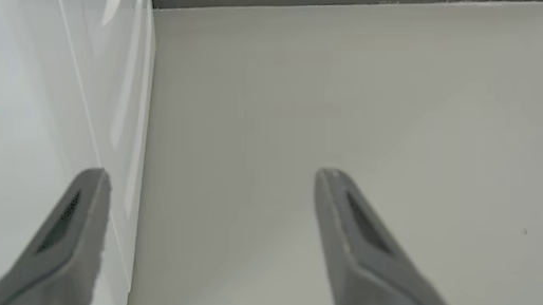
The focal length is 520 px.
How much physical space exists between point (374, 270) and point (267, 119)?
2.030ft

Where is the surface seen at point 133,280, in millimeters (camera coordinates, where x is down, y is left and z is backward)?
(133, 145, -529)

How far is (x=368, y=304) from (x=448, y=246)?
21.23 inches

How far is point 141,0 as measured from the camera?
2.102ft

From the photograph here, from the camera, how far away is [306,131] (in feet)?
2.275

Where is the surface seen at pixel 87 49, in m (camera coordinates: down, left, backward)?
(-0.069, 0.122, -0.331)

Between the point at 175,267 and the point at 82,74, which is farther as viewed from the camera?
the point at 175,267

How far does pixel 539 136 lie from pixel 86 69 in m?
0.608

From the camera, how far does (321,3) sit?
2.916 ft

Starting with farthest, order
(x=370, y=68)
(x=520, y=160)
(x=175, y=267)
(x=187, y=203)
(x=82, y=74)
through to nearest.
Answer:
(x=370, y=68) → (x=520, y=160) → (x=187, y=203) → (x=175, y=267) → (x=82, y=74)

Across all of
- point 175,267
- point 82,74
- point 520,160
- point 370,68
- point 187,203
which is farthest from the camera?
point 370,68

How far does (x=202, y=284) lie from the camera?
0.534 metres

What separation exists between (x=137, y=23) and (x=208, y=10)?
0.280 metres

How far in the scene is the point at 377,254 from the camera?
0.298 ft

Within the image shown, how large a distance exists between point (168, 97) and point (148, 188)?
163mm

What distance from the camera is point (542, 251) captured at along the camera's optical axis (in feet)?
1.959

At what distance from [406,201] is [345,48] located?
293 millimetres

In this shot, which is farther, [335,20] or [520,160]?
[335,20]

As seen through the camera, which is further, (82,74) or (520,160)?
(520,160)

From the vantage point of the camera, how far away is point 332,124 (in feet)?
2.313

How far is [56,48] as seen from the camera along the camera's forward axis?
25.9 cm

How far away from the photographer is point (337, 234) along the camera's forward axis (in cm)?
9.7

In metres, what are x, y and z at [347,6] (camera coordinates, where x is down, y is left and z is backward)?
(-0.246, -0.123, -0.893)
